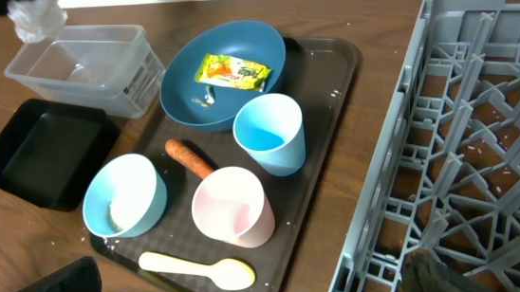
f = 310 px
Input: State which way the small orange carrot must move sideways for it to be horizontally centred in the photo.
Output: Right
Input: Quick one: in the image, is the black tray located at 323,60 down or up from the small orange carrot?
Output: Up
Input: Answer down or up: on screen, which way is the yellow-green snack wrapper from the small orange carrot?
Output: Up
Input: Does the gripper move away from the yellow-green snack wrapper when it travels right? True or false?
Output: True
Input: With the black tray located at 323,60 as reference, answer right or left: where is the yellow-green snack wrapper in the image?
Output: Left
